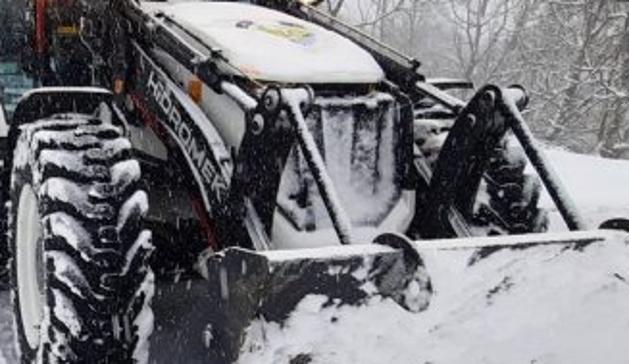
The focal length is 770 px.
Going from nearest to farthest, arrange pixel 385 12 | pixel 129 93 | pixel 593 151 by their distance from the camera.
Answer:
pixel 129 93, pixel 593 151, pixel 385 12

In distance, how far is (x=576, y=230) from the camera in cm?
293

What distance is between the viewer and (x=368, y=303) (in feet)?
7.59

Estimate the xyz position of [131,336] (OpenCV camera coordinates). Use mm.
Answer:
(-712, 597, 2907)

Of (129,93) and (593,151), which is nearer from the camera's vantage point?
(129,93)

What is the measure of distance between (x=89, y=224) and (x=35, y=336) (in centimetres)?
85

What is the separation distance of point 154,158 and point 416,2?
112 ft

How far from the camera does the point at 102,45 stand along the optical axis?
12.9 feet

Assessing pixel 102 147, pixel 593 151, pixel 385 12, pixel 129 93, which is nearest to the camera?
pixel 102 147

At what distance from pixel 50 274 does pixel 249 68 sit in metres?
1.12

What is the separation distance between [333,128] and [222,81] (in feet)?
1.60

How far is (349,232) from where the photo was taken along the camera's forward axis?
252 cm

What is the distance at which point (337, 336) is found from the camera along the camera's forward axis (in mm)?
2348

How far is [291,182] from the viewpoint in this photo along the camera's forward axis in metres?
3.11

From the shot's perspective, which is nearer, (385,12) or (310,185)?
(310,185)

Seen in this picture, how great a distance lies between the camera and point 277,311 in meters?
2.17

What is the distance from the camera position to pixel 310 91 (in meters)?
2.89

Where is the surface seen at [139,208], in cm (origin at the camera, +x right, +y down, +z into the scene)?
(-68, 10, 293)

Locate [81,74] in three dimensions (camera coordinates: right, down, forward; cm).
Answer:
(-128, -60, 418)

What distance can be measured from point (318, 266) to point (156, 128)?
5.28ft

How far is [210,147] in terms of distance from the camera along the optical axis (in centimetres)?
310

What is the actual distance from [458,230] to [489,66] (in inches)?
1262
